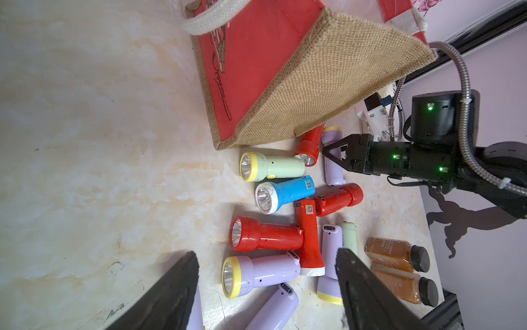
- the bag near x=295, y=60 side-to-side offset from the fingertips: right 22 millimetres
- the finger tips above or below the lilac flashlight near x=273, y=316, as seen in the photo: above
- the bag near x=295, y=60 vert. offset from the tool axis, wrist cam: up 87 millimetres
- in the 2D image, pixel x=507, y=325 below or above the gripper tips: below
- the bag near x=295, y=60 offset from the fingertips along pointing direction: 89 millimetres
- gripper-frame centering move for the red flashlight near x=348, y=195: right 177 millimetres, down 154 millimetres
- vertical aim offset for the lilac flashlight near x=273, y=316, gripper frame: down 216 millimetres
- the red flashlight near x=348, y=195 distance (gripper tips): 345 millimetres
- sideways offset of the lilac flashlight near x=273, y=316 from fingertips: right 11 millimetres
